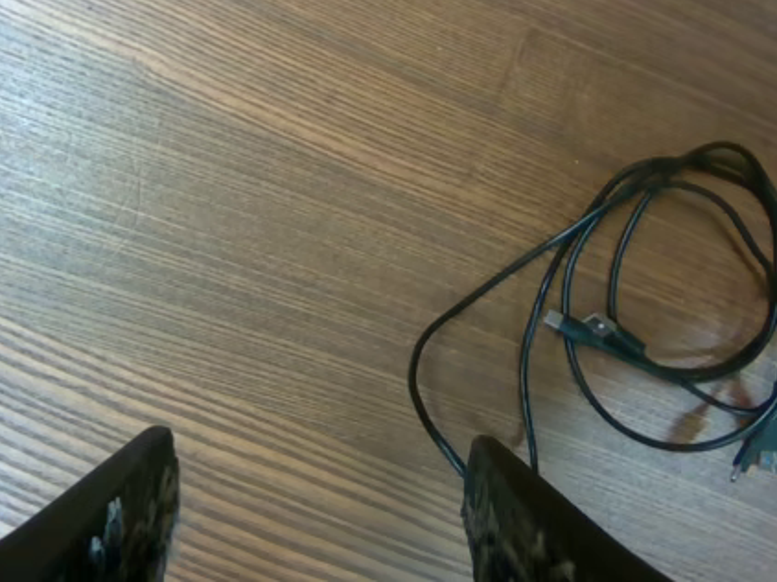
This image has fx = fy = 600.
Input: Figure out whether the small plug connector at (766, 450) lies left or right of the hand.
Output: The small plug connector at (766, 450)? right.
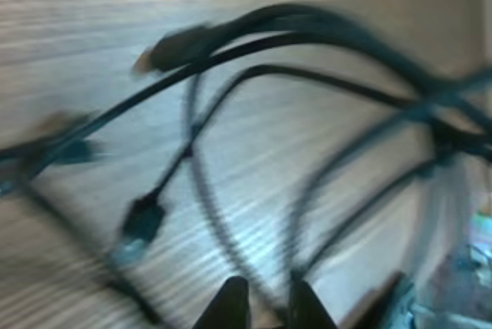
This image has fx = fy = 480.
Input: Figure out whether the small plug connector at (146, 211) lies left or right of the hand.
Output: The small plug connector at (146, 211)? left.
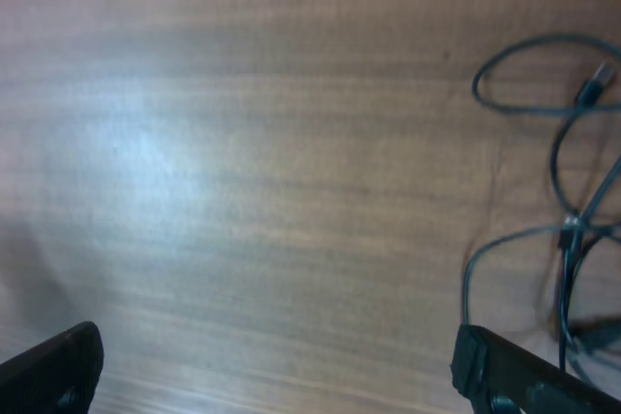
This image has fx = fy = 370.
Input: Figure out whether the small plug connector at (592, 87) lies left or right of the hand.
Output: The small plug connector at (592, 87)? right.
